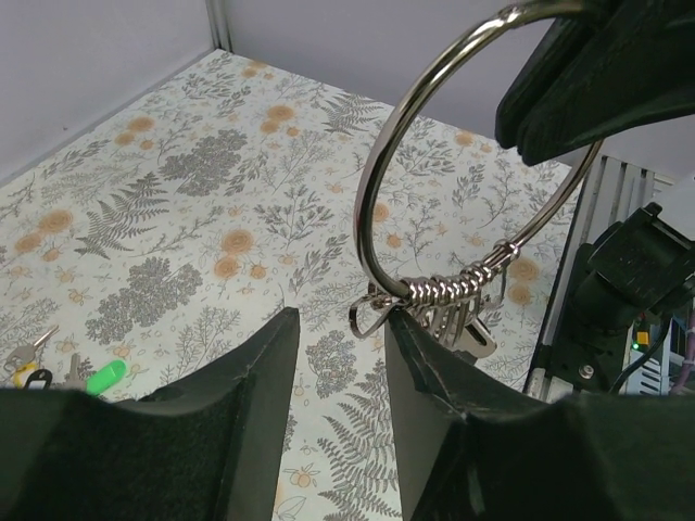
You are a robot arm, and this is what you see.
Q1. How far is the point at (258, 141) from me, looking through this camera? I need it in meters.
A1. 0.650 m

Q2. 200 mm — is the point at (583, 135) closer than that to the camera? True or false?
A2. true

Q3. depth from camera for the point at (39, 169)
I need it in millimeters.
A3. 590 mm

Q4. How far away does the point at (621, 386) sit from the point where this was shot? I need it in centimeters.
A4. 41.6 cm

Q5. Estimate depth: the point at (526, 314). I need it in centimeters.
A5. 48.2 cm

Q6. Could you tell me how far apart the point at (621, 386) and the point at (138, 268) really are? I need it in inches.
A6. 21.2 in

